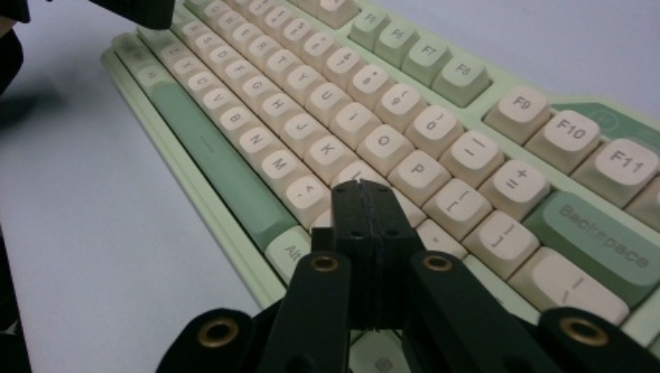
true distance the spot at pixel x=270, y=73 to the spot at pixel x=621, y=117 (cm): 15.4
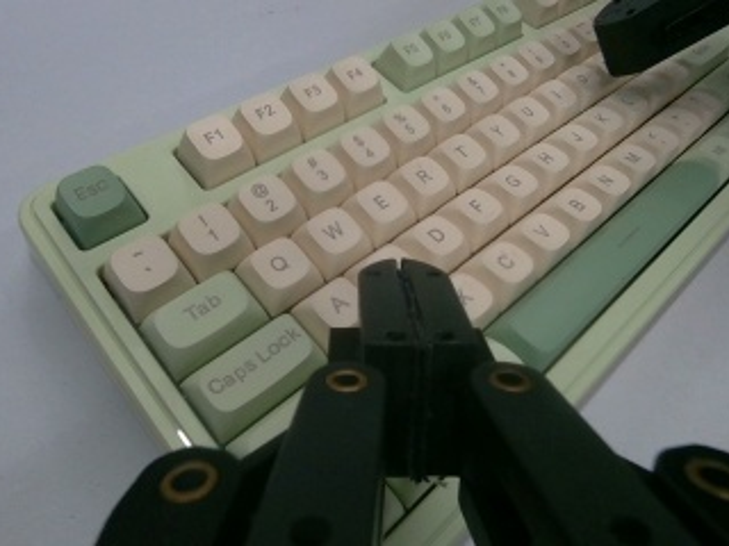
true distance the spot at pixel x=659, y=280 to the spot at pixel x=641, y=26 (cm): 9.1
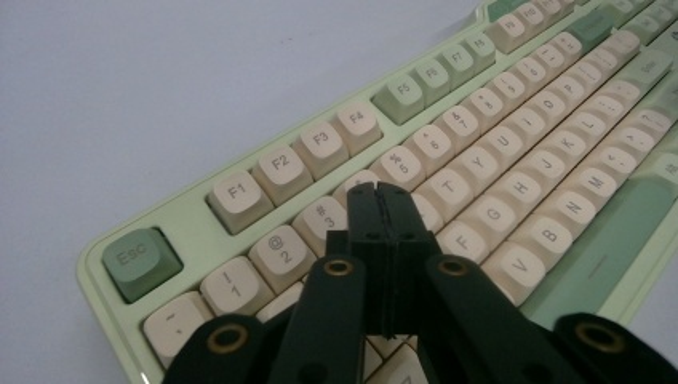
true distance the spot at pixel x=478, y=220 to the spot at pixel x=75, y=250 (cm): 16.7
